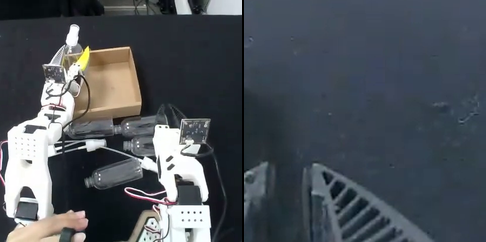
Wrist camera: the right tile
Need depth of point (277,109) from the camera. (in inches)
Around 12.4 inches
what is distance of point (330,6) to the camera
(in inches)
Around 15.8 inches
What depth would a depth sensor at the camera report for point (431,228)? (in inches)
Around 10.4 inches
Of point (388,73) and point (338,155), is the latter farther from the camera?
No
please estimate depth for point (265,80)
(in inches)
Around 13.2 inches
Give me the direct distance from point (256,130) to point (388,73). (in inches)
Around 3.7 inches
